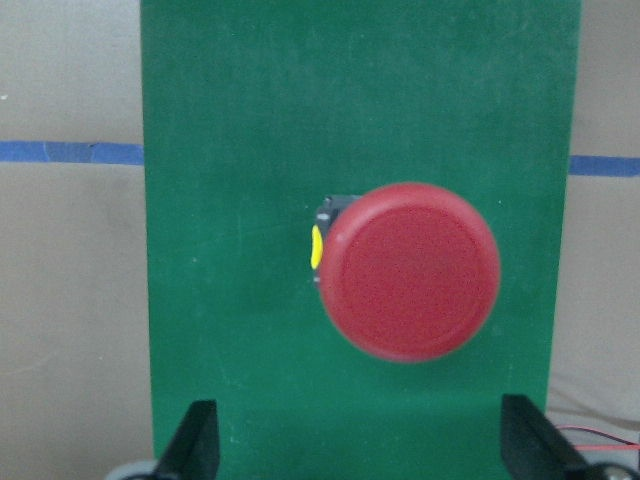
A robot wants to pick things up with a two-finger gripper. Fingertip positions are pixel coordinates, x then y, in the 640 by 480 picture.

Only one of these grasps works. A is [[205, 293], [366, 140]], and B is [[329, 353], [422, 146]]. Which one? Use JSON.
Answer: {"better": "B", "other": "slips"}

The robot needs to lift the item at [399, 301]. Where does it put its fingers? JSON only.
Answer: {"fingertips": [[323, 343], [475, 179]]}

